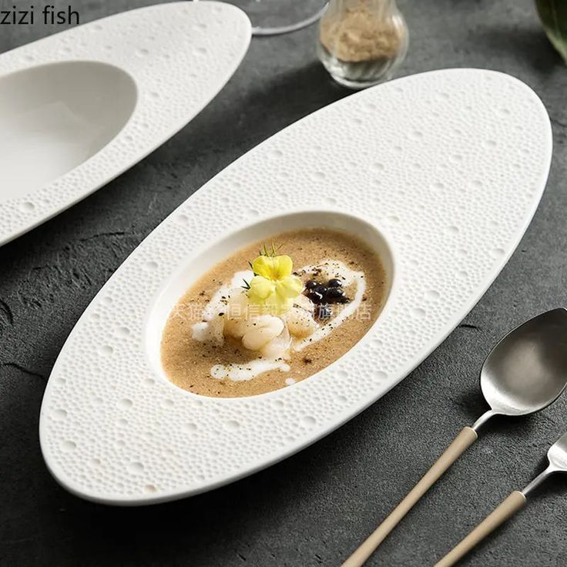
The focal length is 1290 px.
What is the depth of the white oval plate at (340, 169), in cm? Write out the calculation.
Edge pixels: (57, 483), (539, 98)
Actual size ≈ 33.6 cm
Apparent size = √((539 − 57)² + (483 − 98)²) = 617 px
Distance = focal length × actual size ÷ apparent size = 1290 × 33.6 ÷ 617 = 70.2 cm
